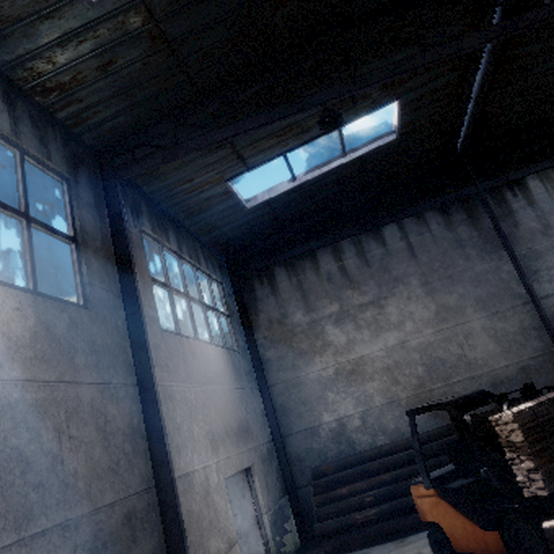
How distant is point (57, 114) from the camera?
7664 millimetres

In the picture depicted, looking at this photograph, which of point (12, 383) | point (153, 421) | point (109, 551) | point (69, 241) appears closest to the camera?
point (12, 383)

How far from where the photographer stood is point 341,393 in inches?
604

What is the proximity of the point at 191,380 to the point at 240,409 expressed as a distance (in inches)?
120

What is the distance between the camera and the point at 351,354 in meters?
15.5

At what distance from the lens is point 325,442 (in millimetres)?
15200

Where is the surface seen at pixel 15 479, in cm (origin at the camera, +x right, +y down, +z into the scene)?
(-234, 174, 495)

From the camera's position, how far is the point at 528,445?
7215mm

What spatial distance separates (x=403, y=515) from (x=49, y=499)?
358 inches

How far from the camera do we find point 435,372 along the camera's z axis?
15.0m

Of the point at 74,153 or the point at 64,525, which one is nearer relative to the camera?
the point at 64,525

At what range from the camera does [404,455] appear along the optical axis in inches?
519

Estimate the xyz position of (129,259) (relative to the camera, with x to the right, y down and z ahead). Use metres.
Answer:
(-2.38, -0.34, 8.36)

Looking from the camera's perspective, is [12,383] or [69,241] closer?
[12,383]

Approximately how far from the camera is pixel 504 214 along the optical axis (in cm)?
1541

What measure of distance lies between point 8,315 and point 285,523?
34.4 feet

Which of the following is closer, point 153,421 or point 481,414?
point 153,421

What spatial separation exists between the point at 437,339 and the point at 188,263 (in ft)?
24.0

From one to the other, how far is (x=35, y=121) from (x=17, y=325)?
10.3 feet

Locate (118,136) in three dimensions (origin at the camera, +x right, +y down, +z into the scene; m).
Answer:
(-2.79, -2.50, 8.74)

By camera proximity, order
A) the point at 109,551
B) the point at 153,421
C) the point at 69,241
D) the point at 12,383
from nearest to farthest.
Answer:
the point at 12,383
the point at 109,551
the point at 69,241
the point at 153,421

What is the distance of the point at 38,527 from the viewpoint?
5.10 m

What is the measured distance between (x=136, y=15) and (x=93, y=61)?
96 centimetres
